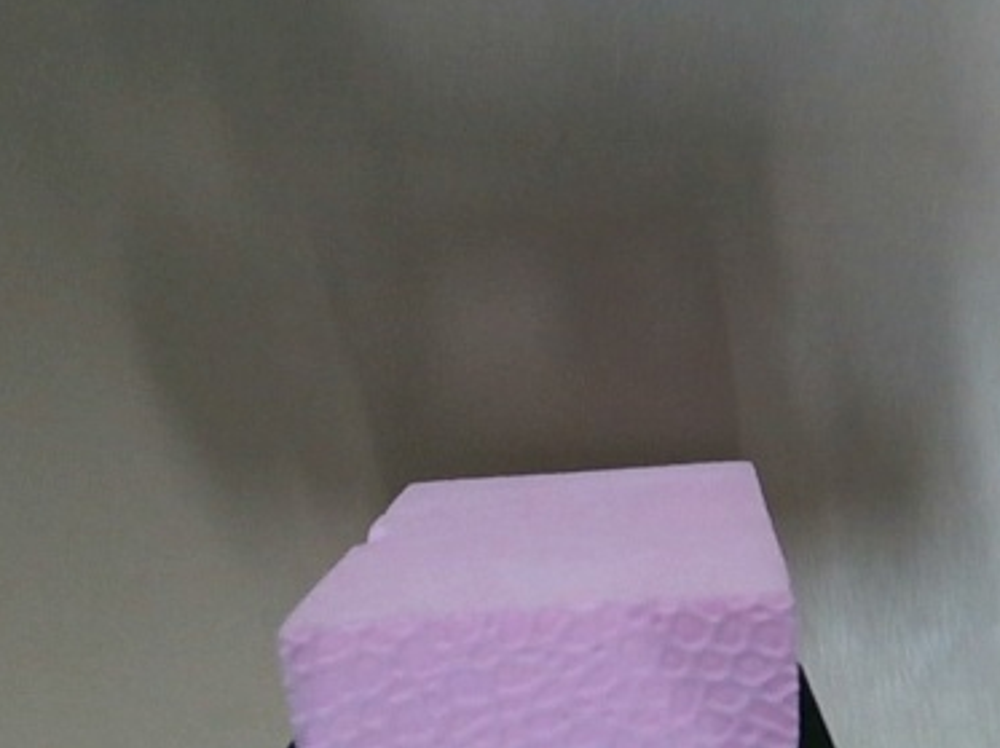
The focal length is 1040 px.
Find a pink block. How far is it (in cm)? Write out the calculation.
Location: (545, 682)
Edge pixels: (293, 714), (794, 714)
Size in the image = 794 - 293 = 501 px
True size ≈ 5.7 cm
Depth = focal length * true size / size in the image = 1040 * 5.7 / 501 = 11.8 cm
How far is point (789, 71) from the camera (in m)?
0.178
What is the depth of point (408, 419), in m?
0.190
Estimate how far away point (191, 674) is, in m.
0.199
